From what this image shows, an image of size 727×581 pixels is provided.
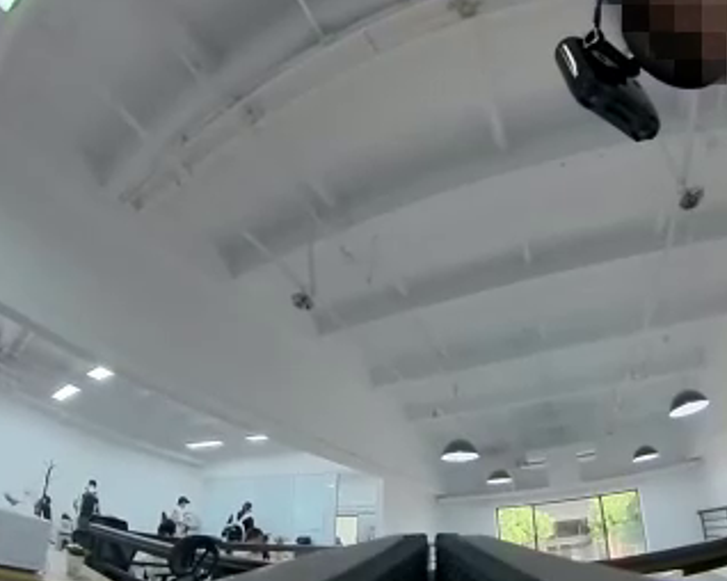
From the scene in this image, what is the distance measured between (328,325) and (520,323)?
8.198ft

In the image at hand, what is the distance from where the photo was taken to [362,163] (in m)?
2.716

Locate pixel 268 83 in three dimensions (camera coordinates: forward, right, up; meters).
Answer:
(2.009, -0.592, 1.254)

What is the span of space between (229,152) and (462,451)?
4.179 metres

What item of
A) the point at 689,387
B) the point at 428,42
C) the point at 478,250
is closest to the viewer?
the point at 428,42

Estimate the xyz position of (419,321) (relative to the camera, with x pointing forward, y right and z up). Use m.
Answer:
(4.247, 0.693, -0.377)

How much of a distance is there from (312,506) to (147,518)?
10.719ft

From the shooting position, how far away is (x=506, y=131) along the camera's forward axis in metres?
2.356

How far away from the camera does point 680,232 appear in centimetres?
264.1

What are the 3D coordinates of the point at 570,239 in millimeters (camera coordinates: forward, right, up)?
(3062, 2013, 578)

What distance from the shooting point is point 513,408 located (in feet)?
17.530

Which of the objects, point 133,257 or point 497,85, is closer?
point 497,85

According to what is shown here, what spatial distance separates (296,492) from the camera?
5.430 m

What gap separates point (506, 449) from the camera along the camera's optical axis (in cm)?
608.6

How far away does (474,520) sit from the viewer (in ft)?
18.344

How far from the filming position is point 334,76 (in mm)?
2055

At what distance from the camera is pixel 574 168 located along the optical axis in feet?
8.089

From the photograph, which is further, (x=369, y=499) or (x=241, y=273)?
(x=369, y=499)

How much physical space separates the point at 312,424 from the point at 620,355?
4.628 meters

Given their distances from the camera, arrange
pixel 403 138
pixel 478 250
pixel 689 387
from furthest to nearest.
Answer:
pixel 689 387 → pixel 478 250 → pixel 403 138

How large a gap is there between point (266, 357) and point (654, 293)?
4550mm

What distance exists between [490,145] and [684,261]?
269.8 centimetres

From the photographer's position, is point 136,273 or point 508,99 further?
point 136,273
